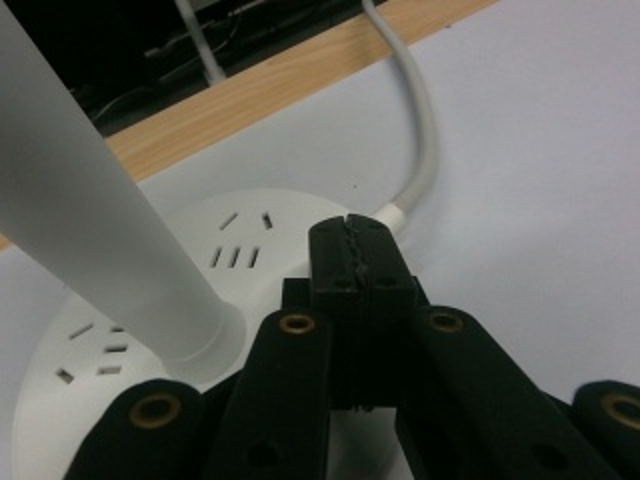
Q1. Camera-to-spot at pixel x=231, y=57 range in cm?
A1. 167.8

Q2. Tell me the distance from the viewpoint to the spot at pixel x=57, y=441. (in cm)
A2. 10.5

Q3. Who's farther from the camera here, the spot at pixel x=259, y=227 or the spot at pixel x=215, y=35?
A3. spot at pixel x=215, y=35

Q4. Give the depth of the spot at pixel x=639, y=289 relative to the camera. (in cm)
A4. 12.6

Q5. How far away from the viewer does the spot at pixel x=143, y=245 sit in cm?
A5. 7.9

